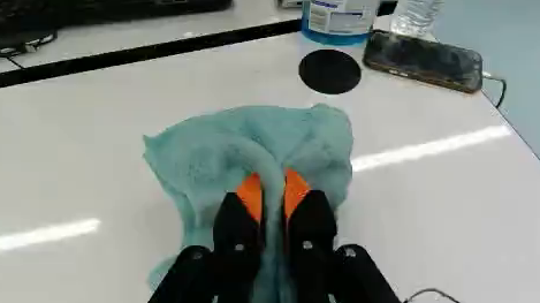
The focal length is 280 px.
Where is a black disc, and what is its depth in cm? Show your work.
Pixel: (327, 70)
Opposite edges: (298, 72), (360, 72)
Size in pixels = 360 - 298 = 62 px
True size ≈ 9.1 cm
Depth = focal length * true size / size in pixels = 280 * 9.1 / 62 = 41.1 cm
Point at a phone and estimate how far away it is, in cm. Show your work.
Pixel: (442, 65)
Opposite edges: (366, 47), (482, 74)
Size in pixels = sqrt((482 - 366)^2 + (74 - 47)^2) = 119 px
True size ≈ 16.4 cm
Depth = focal length * true size / size in pixels = 280 * 16.4 / 119 = 38.6 cm
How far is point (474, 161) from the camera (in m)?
0.327
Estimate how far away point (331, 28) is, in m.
0.405
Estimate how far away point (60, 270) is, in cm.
26.2
